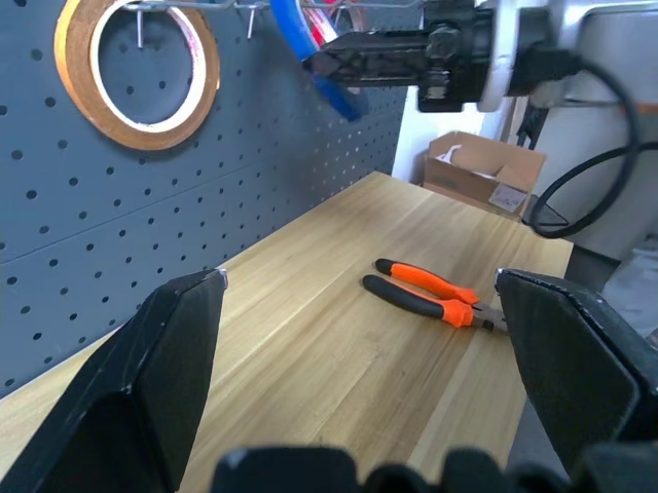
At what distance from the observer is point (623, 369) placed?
6.3 centimetres

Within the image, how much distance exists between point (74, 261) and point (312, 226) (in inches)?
10.03

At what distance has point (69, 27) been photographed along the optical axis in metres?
0.205

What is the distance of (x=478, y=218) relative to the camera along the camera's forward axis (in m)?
0.530

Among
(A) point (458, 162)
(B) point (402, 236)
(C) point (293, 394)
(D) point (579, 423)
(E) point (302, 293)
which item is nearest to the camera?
(D) point (579, 423)

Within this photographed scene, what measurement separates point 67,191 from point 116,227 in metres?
0.045

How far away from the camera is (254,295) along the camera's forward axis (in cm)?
37.1

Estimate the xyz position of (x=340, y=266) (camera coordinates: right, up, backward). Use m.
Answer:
(0.012, -0.018, -0.419)

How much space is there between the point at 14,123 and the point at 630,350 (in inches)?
10.75

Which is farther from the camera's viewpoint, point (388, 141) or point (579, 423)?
point (388, 141)

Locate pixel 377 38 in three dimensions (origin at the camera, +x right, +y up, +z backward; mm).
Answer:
(28, 119, -229)

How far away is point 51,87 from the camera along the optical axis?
21.8 cm

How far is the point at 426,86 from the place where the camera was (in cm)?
23.4

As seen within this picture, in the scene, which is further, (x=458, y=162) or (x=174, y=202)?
(x=458, y=162)

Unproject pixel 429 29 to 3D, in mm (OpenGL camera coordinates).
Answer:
(54, 119, -218)

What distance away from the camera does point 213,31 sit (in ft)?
0.928

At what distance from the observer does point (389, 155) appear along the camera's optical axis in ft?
2.079

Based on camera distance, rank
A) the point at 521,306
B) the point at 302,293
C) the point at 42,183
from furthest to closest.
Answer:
1. the point at 302,293
2. the point at 42,183
3. the point at 521,306

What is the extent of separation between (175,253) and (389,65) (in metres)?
0.228

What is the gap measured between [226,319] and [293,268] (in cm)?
9.2

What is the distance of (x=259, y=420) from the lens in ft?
0.897

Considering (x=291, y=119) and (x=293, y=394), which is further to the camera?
(x=291, y=119)

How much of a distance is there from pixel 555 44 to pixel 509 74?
0.088 feet
